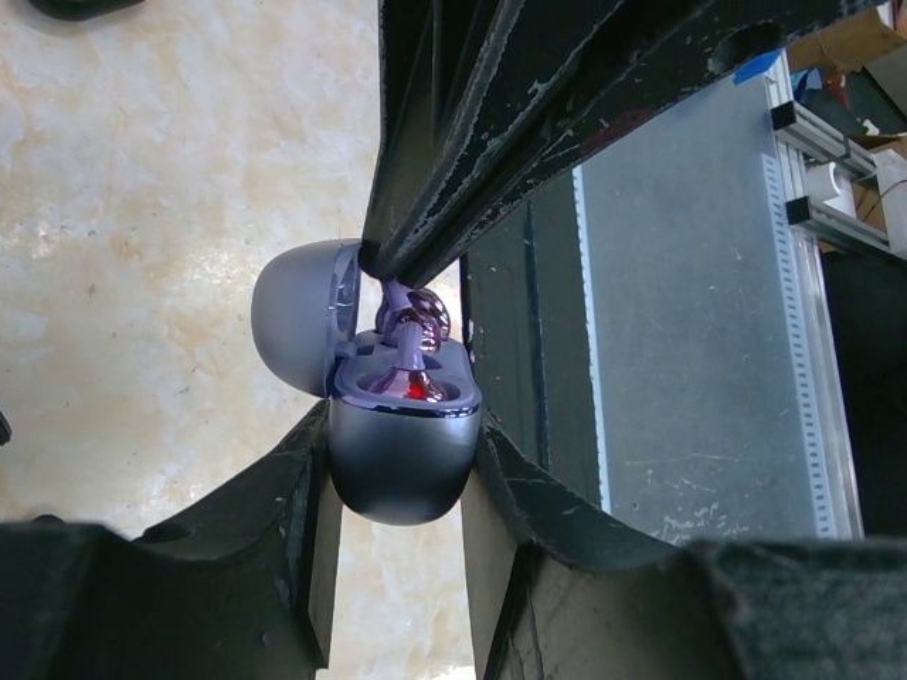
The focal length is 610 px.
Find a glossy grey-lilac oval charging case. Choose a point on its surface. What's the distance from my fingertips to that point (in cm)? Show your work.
Where the fingertips would meet: at (399, 420), depth ~ 14.9 cm
Glossy grey-lilac oval charging case: at (404, 439), depth ~ 10.1 cm
Forward = object depth - fingertip depth = 10.1 - 14.9 = -4.8 cm
Right of the fingertips ~ 0.1 cm
Down from the fingertips ~ -0.3 cm
Straight-line distance = sqrt(forward**2 + right**2 + down**2) = sqrt((-4.8)**2 + 0.1**2 + (-0.3)**2) = 4.8 cm
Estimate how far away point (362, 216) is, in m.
0.372
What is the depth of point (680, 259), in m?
0.570
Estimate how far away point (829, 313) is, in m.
0.790
